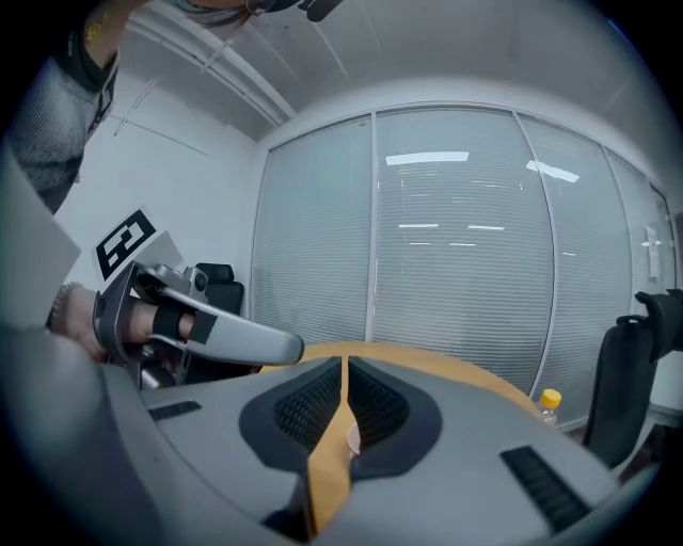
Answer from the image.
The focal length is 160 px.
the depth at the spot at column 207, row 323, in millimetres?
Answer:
approximately 82 mm
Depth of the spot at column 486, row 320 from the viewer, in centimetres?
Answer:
approximately 66.7 cm
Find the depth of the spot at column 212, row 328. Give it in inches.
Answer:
approximately 3.3 in
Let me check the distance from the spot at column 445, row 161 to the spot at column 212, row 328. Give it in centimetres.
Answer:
approximately 119.9 cm
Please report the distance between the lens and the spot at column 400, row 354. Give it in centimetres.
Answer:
approximately 72.0 cm
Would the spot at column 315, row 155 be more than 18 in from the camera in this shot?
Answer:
yes
